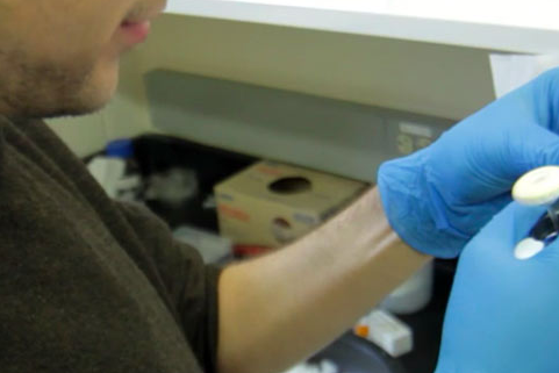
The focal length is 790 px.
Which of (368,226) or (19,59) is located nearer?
(19,59)

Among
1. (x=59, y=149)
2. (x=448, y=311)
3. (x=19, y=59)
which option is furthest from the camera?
(x=59, y=149)

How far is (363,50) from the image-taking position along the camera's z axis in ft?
4.67

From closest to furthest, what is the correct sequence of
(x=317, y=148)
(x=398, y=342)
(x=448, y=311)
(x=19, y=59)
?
(x=19, y=59)
(x=448, y=311)
(x=398, y=342)
(x=317, y=148)

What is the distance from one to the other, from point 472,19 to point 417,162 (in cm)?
16

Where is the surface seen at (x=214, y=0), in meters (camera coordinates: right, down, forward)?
(-0.09, -0.26, 1.07)

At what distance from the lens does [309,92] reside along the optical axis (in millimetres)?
1558

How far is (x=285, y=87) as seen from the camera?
5.26ft

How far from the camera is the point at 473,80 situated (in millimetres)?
1271

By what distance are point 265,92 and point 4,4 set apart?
106 centimetres

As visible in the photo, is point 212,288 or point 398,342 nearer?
point 212,288

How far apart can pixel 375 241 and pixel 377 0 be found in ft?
0.94

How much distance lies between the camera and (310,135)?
1553 millimetres

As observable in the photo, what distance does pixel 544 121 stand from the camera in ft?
2.58

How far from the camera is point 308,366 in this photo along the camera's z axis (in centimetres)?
136

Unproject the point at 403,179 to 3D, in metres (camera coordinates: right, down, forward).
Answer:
(0.13, -0.01, 0.85)

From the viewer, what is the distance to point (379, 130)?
1.42 m

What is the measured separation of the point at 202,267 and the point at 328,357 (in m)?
0.45

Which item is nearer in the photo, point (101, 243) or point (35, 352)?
point (35, 352)

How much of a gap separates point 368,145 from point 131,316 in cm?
81

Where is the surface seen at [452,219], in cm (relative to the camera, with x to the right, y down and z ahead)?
(18, 3, 83)

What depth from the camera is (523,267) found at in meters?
0.65

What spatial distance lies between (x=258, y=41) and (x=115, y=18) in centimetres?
101
